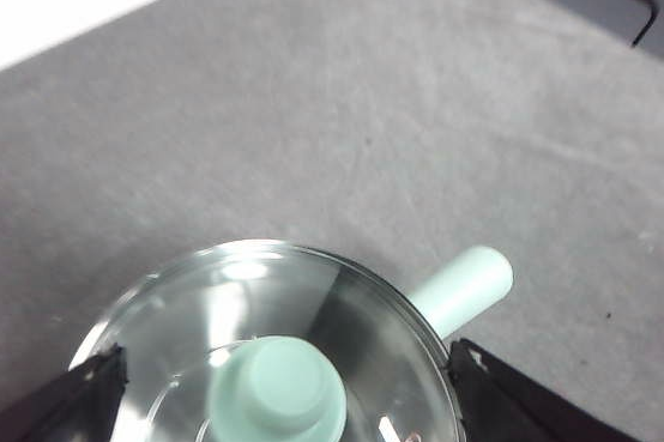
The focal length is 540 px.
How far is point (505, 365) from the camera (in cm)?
10.6
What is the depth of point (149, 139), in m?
0.468
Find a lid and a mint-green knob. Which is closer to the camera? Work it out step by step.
Lid: at (204, 320), depth ≈ 24.7 cm
Mint-green knob: at (276, 395), depth ≈ 17.5 cm
Compare the depths: 17.5 < 24.7
Answer: mint-green knob
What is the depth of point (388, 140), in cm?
50.7
